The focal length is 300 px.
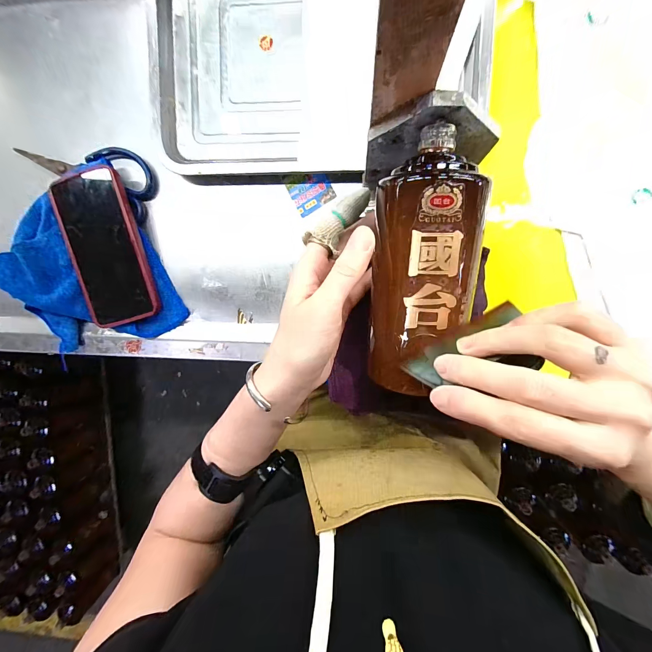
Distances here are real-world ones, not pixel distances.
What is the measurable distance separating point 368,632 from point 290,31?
50.5 cm

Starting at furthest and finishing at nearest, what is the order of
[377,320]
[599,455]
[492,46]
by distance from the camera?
[492,46], [377,320], [599,455]

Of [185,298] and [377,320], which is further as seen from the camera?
[185,298]

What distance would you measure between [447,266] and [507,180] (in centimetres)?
18.3

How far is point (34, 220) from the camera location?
34.7 cm

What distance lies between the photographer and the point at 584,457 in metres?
0.15

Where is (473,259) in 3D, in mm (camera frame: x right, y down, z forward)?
(109, -49, 221)

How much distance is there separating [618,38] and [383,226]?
1.042ft

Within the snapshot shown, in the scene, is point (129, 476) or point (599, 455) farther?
point (129, 476)

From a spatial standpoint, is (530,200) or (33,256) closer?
(530,200)

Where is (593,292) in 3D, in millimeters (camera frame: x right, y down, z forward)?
(268, -34, 302)

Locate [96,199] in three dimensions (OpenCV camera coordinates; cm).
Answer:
(-25.0, -13.8, 32.7)

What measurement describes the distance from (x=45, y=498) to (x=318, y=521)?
3.955 feet

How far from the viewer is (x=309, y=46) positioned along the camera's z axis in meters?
0.32

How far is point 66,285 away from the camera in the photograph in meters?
0.35

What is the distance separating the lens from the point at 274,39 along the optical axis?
0.32 m

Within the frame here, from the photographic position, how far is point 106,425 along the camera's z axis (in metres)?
1.04

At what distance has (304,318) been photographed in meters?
0.20

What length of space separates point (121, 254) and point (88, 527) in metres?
1.16

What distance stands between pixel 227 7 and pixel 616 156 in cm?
42.5

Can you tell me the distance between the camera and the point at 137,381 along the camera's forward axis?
1102 millimetres

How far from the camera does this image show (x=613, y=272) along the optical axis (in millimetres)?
298

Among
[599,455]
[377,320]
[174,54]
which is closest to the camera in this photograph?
[599,455]
